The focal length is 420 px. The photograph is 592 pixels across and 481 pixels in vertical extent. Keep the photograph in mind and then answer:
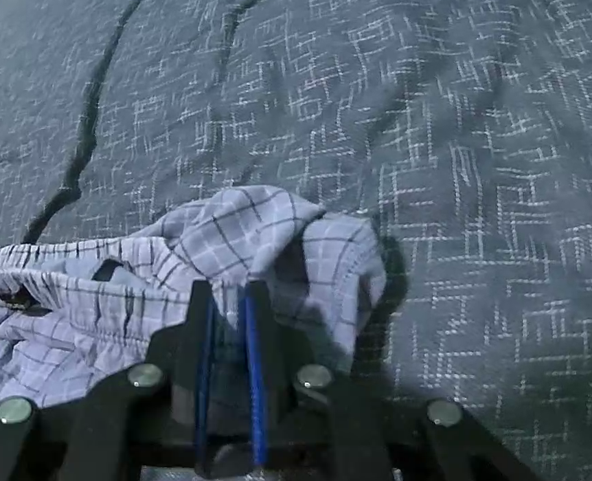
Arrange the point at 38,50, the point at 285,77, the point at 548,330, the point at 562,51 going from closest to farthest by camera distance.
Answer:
the point at 548,330, the point at 562,51, the point at 285,77, the point at 38,50

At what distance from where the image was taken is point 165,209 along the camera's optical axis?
0.637 ft

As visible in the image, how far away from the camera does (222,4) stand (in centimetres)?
24.6

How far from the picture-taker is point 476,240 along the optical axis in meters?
0.133

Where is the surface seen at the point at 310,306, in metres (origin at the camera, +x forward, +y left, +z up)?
(0.146, -0.005, -0.023)

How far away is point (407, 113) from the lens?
162 millimetres

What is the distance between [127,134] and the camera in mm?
232

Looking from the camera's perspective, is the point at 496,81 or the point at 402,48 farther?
the point at 402,48

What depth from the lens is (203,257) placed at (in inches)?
6.13

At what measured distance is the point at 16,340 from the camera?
185 mm

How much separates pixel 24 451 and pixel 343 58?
0.635ft

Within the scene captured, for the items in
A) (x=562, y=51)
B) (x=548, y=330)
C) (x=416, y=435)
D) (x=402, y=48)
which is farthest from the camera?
(x=402, y=48)

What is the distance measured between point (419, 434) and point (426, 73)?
0.471ft

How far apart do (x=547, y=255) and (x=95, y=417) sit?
13.4cm

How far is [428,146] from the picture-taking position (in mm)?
153

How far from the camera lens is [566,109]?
0.134 meters

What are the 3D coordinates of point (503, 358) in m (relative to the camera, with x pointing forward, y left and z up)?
(0.116, -0.064, -0.037)

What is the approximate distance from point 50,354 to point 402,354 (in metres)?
0.158

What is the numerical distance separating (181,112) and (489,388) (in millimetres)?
199

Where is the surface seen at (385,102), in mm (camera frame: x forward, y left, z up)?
(169, -39, 57)

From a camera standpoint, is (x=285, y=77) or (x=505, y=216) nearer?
(x=505, y=216)

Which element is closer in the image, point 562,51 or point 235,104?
point 562,51
